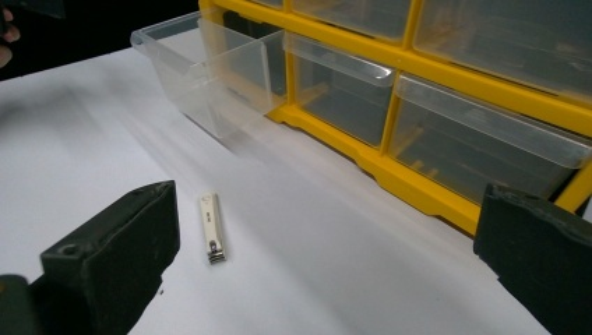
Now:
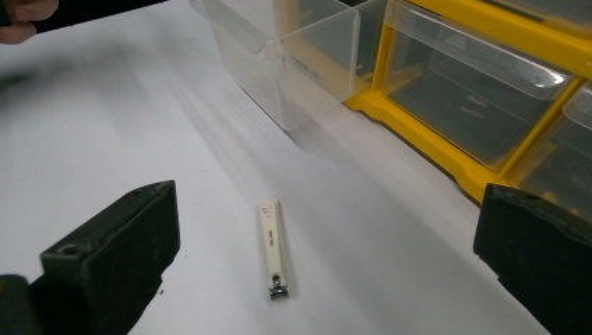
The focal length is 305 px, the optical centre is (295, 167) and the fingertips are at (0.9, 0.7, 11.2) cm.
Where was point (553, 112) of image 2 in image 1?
[394, 95]
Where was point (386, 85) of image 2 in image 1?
[298, 99]
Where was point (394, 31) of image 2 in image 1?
[293, 55]
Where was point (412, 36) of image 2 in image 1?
[304, 57]
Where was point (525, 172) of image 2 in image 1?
[400, 147]
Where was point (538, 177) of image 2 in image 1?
[409, 150]
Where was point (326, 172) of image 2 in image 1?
[255, 168]
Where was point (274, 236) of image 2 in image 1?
[211, 216]
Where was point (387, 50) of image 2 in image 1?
[292, 72]
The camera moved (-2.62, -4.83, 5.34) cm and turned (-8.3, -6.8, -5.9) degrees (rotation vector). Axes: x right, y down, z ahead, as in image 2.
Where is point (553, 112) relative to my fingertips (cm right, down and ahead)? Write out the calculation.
Match in image 1: (394, 95)
Lens distortion: small
Without the rotation = (394, 95) rotated by (8.3, 6.8, 5.9) degrees = (452, 55)
Shift in x = 452 − 553 = -101 px
Pixels from centre = 452 − 295 = 157 px
Depth = (focal length × move right − pixels from centre × move ahead) / shift = (305 × (-2.62) − 157 × 5.34) / (-101) = (-799.1 − 838.38) / (-101) = -1637.48 / (-101) = 16.2 cm
Right of the camera ≈ 13.9 cm
Down from the camera ≈ -3.0 cm
Offset = (right, down, depth) − fingertips = (13.9, -3.0, 16.2) − (0.9, 0.7, 11.2) = (13.0, -3.7, 5.0) cm
Would closing now pinch that exact spot? no
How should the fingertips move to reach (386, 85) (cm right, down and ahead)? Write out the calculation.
Match in image 1: (298, 99)
Lens distortion: small
Without the rotation = (298, 99) rotated by (8.3, 6.8, 5.9) degrees = (345, 52)
Shift in x = 345 − 386 = -41 px
Pixels from centre = 345 − 295 = 50 px
Depth = (focal length × move right − pixels from centre × move ahead) / shift = (305 × (-2.62) − 50 × 5.34) / (-41) = (-799.1 − 267) / (-41) = -1066.1 / (-41) = 26.0 cm
Right of the camera = (x − centre x) × depth / focal length = (386 − 295) × 26.0 / 305 = 7.8 cm
Down from the camera = (y − centre y) × depth / focal length = (85 − 167) × 26.0 / 305 = -7.0 cm
Offset = (right, down, depth) − fingertips = (7.8, -7.0, 26.0) − (0.9, 0.7, 11.2) = (6.9, -7.7, 14.8) cm
Would closing now pinch that exact spot? no
